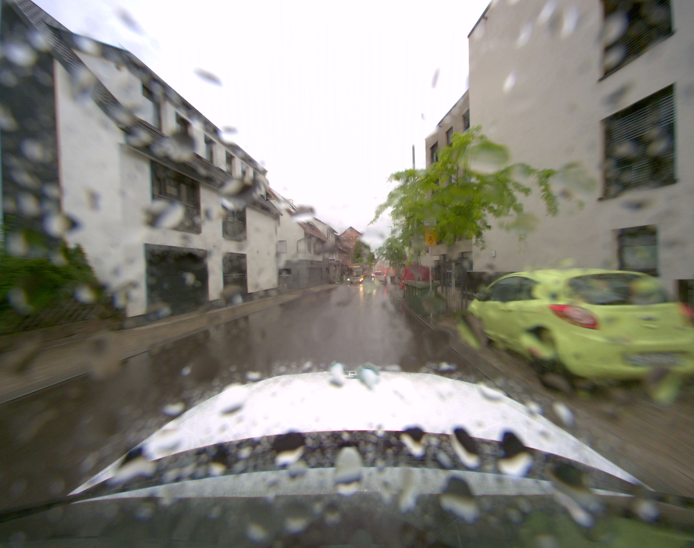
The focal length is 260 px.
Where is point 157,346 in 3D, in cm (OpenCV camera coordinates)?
(-441, 166, 589)

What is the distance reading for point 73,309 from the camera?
6361mm

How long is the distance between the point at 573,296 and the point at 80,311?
10421mm

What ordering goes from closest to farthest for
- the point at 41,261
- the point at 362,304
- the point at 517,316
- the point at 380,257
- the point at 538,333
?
the point at 538,333, the point at 517,316, the point at 41,261, the point at 362,304, the point at 380,257

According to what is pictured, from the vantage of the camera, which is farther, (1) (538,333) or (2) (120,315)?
(2) (120,315)

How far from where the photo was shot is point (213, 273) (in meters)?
11.7

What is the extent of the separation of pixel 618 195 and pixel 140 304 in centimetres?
1450

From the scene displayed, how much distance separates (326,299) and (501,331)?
1130 centimetres

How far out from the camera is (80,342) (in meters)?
6.16

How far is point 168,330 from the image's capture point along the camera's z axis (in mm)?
7528

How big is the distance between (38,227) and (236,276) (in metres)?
7.05

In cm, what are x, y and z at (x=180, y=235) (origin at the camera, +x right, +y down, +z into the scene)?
(-643, -138, 977)

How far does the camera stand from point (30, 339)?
5538 millimetres

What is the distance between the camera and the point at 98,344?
601 centimetres

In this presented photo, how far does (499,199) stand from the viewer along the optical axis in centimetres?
707

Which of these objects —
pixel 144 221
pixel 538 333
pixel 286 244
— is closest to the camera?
pixel 538 333

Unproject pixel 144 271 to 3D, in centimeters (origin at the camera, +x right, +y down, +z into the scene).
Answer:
(-656, -4, 821)

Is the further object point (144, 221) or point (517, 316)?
point (144, 221)

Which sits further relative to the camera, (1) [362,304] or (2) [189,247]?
(1) [362,304]

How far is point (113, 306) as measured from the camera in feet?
24.0

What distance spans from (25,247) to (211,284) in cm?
630

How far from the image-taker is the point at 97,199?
7648 mm

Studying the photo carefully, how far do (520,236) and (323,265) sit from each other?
27.8 metres
